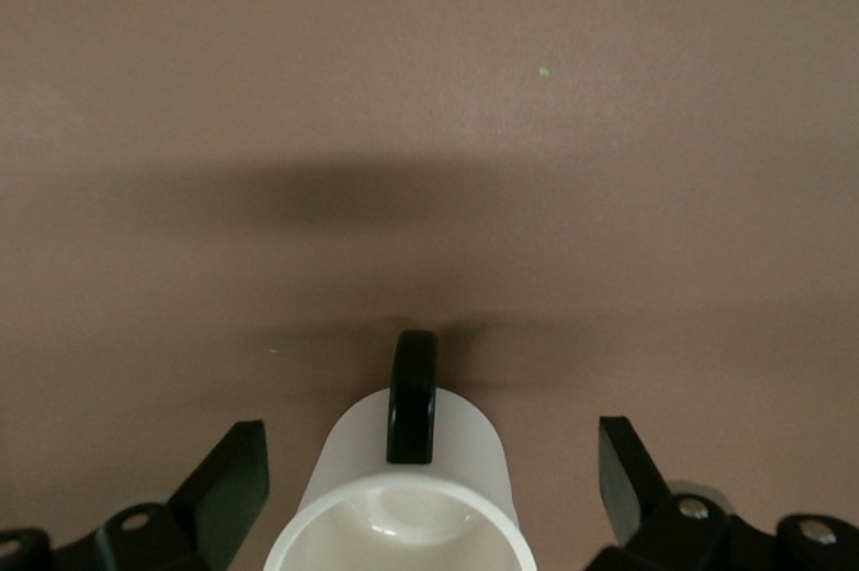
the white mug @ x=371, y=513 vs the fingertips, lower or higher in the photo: Lower.
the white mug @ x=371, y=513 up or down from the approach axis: Down.
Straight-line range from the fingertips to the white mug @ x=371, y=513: 138 mm.
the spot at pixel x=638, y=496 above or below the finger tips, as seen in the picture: Below.
